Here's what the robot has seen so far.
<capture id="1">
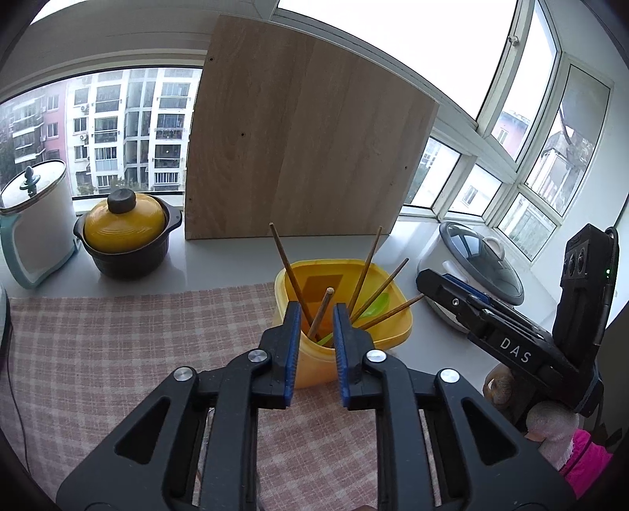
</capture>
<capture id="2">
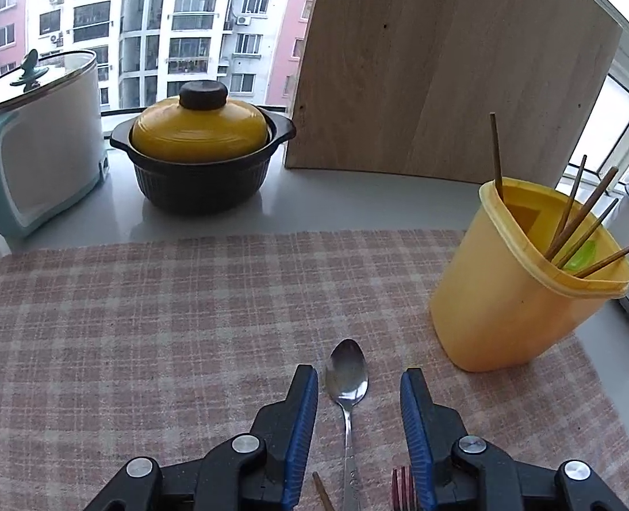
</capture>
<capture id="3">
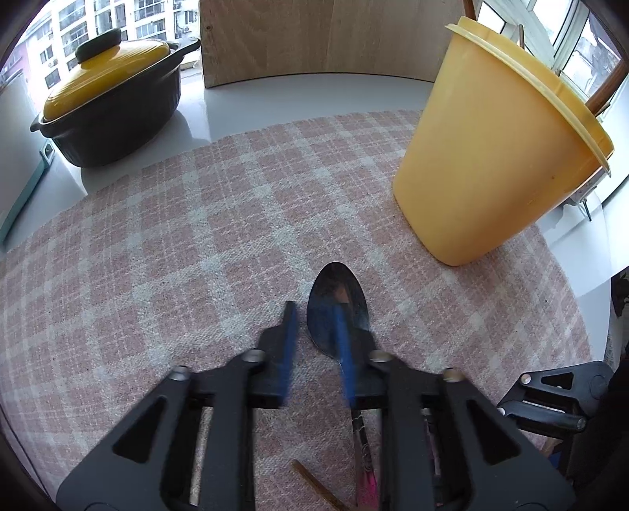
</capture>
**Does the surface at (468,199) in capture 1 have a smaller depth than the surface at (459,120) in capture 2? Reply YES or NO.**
NO.

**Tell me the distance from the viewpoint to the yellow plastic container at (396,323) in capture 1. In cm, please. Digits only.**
26.0

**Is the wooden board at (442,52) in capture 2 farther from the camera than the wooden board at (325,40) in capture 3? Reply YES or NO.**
YES.

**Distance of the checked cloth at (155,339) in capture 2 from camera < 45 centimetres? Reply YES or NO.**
YES.

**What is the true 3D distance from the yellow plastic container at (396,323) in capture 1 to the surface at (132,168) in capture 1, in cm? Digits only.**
57.7

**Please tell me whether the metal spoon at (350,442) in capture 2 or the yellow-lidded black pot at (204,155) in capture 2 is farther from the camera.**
yellow-lidded black pot

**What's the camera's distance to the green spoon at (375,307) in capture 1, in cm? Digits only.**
29.3

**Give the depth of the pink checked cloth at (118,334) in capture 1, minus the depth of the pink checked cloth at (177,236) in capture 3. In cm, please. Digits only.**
9.7

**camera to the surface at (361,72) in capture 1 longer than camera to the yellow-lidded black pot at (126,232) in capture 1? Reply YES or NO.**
YES.

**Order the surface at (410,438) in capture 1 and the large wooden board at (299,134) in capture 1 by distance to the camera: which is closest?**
surface at (410,438) in capture 1

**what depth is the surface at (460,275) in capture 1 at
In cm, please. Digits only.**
39.6

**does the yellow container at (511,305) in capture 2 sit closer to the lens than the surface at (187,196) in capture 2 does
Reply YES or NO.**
YES.

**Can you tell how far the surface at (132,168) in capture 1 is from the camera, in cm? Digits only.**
40.0

